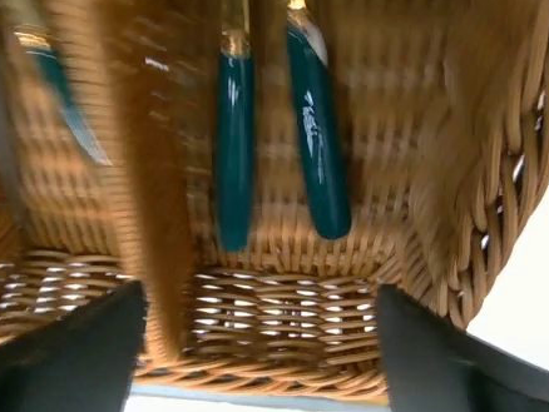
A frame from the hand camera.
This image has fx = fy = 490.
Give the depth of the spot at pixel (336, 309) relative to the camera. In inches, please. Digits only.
8.3
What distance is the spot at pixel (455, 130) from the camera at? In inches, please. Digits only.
5.9
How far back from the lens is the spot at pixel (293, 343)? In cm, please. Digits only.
20.1
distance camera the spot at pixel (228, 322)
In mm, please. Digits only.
206
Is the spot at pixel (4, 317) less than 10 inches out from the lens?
yes
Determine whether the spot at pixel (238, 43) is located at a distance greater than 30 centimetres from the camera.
no
